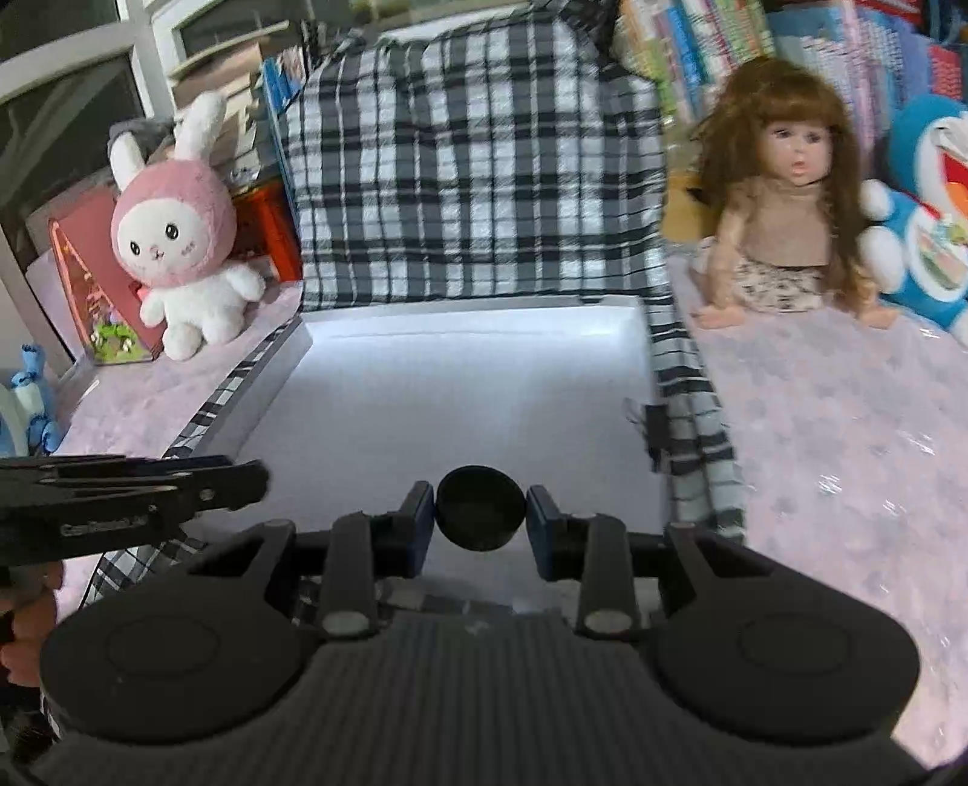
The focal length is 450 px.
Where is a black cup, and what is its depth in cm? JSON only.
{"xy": [478, 511], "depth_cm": 14.4}
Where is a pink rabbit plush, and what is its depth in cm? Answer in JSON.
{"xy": [173, 225], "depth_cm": 37.9}
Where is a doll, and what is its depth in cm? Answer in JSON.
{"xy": [778, 159], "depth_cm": 27.0}
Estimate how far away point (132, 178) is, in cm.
37.4
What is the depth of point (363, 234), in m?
0.444
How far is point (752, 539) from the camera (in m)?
0.201
